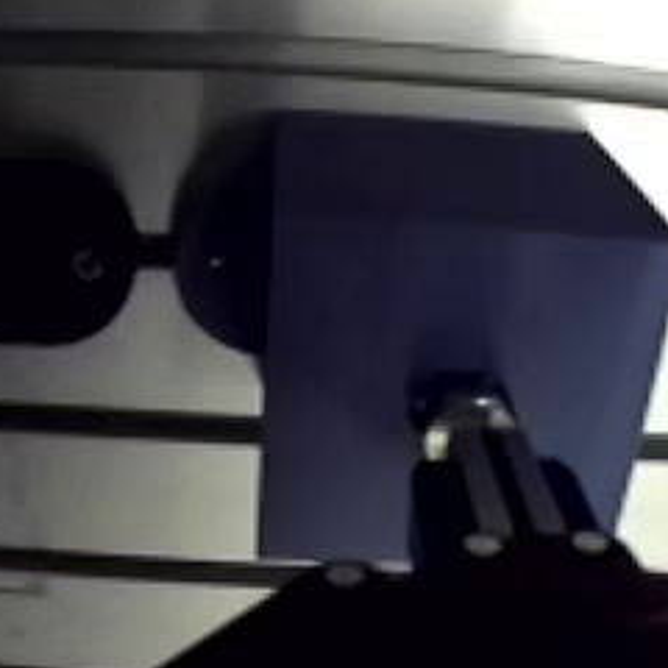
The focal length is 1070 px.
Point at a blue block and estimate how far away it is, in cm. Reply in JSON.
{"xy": [477, 251], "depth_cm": 18.5}
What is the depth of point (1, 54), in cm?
24.0
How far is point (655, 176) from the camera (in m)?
0.248
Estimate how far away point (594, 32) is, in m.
0.231
